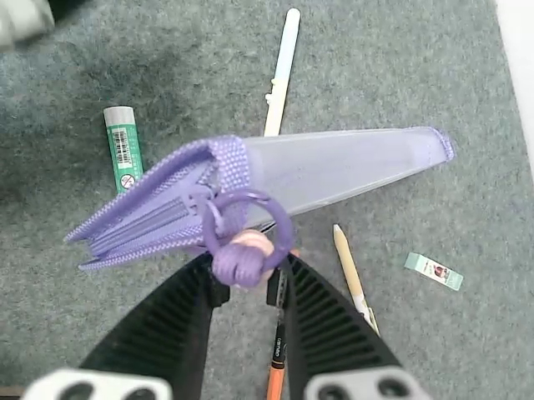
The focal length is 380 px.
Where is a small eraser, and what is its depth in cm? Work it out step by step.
Location: (432, 271)
Edges: (406, 257), (461, 283)
Size in pixels = √((461 - 406)² + (283 - 257)²) = 61 px
Physical size ≈ 6.0 cm
Distance = focal length · physical size / size in pixels = 380 · 6.0 / 61 = 37.4 cm
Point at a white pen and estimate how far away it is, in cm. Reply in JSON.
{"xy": [283, 67], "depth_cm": 30.3}
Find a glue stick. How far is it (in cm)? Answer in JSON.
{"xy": [123, 145], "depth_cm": 25.7}
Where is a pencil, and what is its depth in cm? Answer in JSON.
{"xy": [351, 266], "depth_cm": 33.2}
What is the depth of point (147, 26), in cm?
27.6
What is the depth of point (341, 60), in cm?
32.8
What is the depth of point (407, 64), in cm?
35.0
